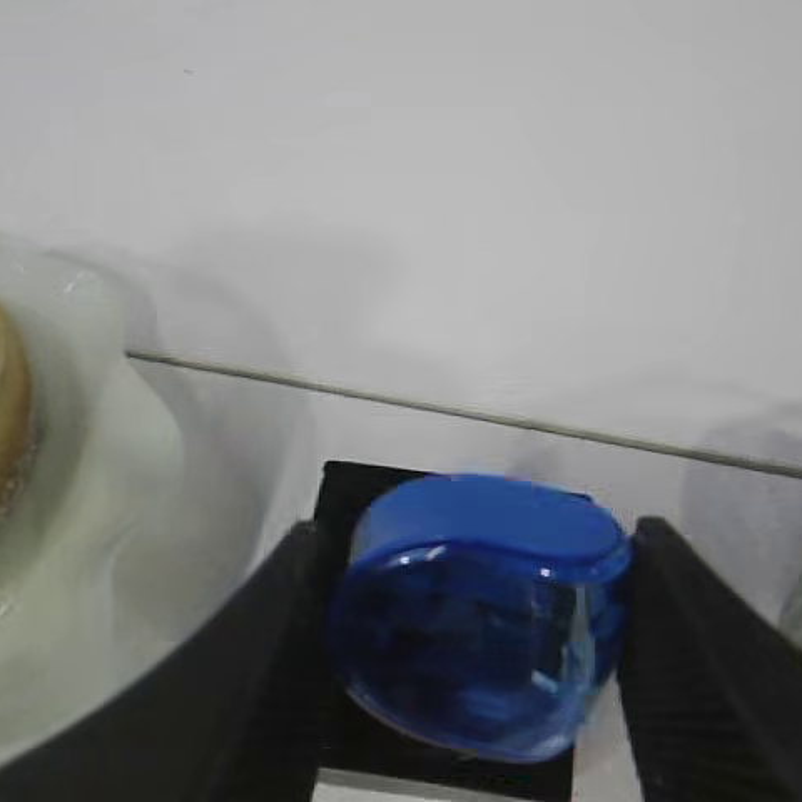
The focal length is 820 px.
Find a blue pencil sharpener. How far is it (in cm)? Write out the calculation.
Position in the image: (480, 610)
Opposite edges: (341, 580), (617, 646)
Apparent span = √((617 − 341)² + (646 − 580)²) = 284 px
True span ≈ 3.8 cm
Distance = focal length × true span / apparent span = 820 × 3.8 / 284 = 11.0 cm
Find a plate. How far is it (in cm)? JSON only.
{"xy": [111, 503], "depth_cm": 31.0}
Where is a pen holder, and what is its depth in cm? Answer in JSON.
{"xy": [340, 492], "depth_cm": 21.6}
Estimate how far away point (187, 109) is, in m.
0.426
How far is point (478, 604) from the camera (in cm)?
10.5
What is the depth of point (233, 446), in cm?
33.7
